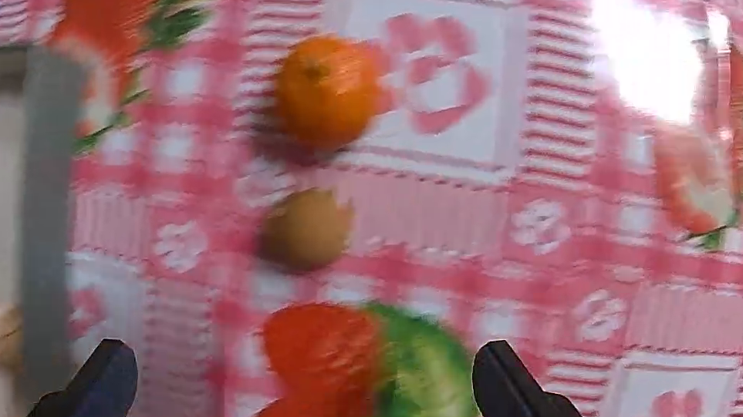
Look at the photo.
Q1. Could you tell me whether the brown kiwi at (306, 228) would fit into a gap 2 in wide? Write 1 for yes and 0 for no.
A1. 1

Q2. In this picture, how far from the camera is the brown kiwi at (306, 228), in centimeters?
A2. 14.1 cm

